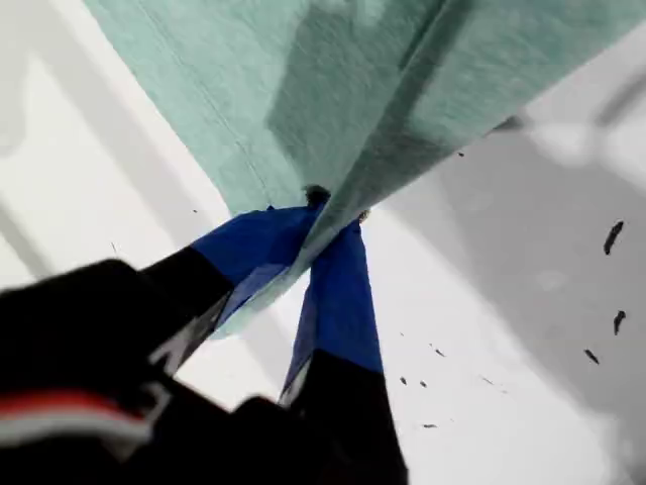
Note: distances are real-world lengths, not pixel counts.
The distance separating the point at (483,368) and the point at (625,338) is roughly 2 inches.
distance from the point at (72,182) to the point at (514,200) is roughly 9 inches
Seen from the camera, the point at (435,310) lies at a depth of 8 inches.
The distance from the camera to the point at (72,182) is 11 inches.
Of the point at (623,300) and the point at (483,368), the one with the larger depth is the point at (483,368).
Looking through the camera, the point at (514,200) is about 6 inches away.
